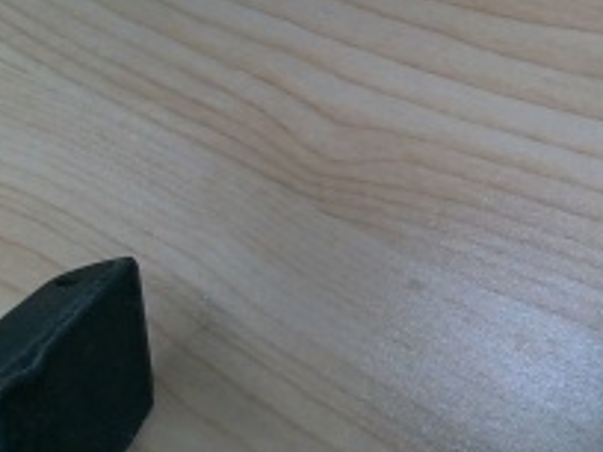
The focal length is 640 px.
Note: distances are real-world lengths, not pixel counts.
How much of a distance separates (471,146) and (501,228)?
0.060 feet

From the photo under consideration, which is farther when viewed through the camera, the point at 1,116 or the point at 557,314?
the point at 1,116

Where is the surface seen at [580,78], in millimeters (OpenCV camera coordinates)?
(56, -30, 126)

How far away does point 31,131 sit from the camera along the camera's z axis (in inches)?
5.13

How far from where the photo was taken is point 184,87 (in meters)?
0.133

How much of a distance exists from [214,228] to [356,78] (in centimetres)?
4.2

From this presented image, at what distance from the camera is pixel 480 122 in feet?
0.402

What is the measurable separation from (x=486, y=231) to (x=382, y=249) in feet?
0.061

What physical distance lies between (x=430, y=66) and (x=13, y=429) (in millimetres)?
101

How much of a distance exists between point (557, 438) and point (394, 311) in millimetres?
32

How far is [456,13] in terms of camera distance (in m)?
0.137

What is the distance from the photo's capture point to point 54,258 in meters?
0.116

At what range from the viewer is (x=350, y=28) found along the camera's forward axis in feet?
0.451

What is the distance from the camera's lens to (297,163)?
0.121m

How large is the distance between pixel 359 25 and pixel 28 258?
0.260 ft

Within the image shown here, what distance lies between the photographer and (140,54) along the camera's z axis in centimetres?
13.8

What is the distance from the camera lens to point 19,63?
13.9 cm

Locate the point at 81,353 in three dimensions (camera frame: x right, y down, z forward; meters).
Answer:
(-0.025, 0.015, 0.075)

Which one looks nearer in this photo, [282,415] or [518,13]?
[282,415]

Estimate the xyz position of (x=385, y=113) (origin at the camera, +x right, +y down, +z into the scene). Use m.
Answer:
(0.017, -0.022, 0.125)

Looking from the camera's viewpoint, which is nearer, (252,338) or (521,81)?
(252,338)
